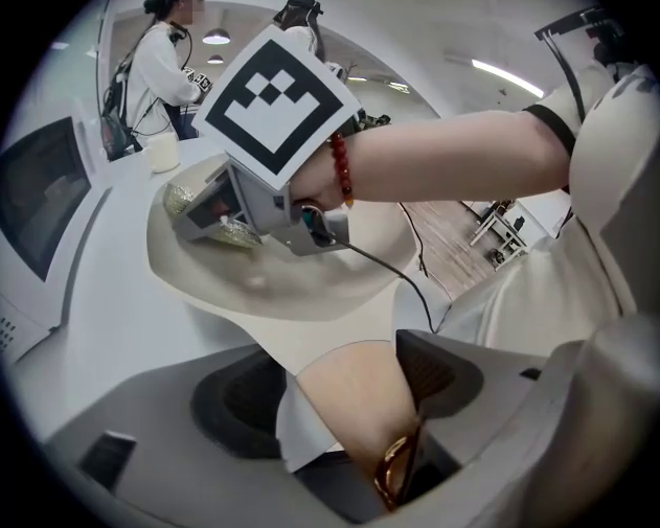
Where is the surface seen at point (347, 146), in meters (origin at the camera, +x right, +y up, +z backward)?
(0.014, 0.097, -0.112)

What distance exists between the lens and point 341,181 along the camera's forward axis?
0.121m

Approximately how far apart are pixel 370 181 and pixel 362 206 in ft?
0.534

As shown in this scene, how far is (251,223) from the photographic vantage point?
117 millimetres

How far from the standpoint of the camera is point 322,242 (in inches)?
6.04

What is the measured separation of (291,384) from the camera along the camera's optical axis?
0.416 ft

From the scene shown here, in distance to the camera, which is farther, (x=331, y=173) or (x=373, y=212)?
(x=373, y=212)

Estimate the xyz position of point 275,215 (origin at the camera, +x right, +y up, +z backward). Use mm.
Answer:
(-42, 36, -114)

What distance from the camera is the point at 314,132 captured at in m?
0.077

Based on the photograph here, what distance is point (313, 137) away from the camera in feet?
0.261

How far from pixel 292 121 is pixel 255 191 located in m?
0.054

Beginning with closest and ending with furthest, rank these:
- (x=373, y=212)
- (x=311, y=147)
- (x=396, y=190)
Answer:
(x=311, y=147) → (x=396, y=190) → (x=373, y=212)

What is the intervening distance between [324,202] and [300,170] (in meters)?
0.035

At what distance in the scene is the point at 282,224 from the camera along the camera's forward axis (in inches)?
4.74

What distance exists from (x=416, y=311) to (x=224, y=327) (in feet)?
0.879

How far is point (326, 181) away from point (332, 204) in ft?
0.075

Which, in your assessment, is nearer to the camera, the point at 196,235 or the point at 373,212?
the point at 196,235

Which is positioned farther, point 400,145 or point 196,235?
point 196,235

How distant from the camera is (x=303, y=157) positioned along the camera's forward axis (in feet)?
0.288

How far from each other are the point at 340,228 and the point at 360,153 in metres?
0.071

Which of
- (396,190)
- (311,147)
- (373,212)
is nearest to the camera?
(311,147)

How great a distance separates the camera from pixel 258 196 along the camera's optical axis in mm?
105

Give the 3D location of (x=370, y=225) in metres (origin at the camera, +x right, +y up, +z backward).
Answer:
(0.068, 0.065, -0.254)
